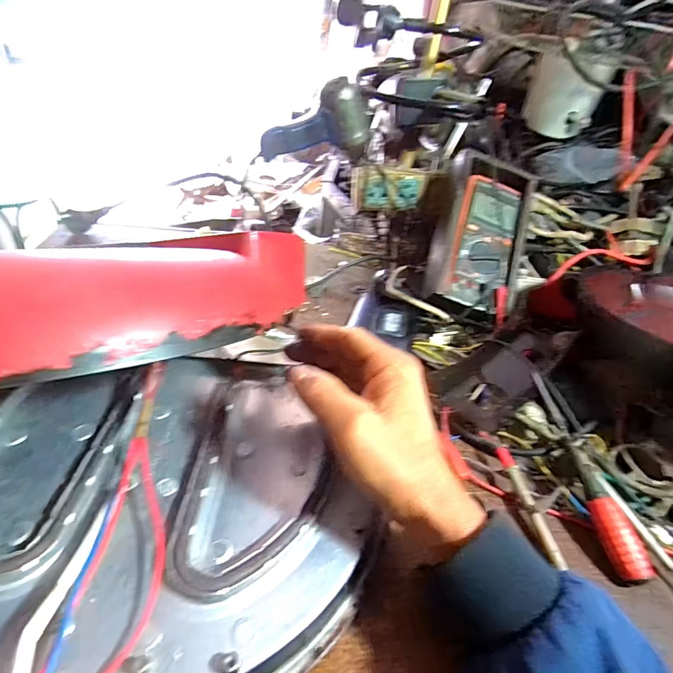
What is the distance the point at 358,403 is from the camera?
0.24 m

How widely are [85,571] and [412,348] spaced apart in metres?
0.35

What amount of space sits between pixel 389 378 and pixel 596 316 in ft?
0.88

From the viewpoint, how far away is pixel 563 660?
0.19 metres

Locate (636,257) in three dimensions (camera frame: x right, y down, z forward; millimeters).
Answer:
(445, -117, 629)

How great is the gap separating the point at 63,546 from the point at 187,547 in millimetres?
67

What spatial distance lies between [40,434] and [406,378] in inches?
10.04

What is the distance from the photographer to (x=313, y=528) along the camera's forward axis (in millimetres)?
268

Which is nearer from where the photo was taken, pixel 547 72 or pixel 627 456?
pixel 627 456

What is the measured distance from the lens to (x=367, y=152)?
616 mm

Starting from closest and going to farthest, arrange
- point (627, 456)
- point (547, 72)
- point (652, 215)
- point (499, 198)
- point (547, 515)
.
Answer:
point (547, 515)
point (627, 456)
point (499, 198)
point (652, 215)
point (547, 72)

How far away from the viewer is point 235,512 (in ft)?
0.90

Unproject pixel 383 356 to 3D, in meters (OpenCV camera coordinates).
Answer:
(0.029, 0.013, 0.263)

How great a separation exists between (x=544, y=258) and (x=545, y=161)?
297 mm

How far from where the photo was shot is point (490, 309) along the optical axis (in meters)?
0.52

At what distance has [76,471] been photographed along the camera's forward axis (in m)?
0.27

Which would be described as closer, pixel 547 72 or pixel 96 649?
pixel 96 649

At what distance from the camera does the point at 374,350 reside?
0.27m

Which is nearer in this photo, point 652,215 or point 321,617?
point 321,617

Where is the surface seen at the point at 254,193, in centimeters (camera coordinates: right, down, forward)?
(-41.7, -72.9, 216.5)

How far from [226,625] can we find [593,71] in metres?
0.97

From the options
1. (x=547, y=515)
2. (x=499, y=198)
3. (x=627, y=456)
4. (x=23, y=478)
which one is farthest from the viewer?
(x=499, y=198)

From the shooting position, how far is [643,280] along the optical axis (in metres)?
0.54
